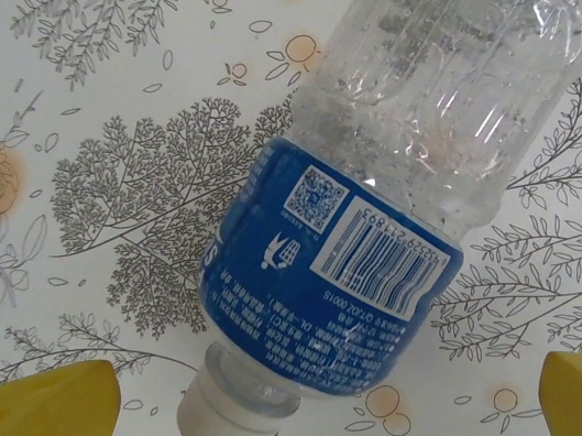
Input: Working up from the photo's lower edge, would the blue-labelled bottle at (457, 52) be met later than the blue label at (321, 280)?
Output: Yes
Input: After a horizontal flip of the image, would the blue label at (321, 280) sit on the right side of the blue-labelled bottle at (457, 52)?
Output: Yes
